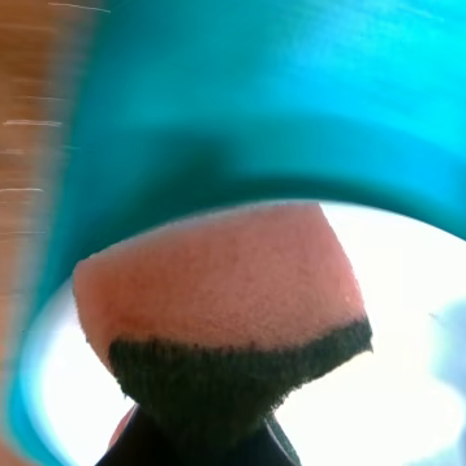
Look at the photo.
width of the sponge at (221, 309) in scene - 5 cm
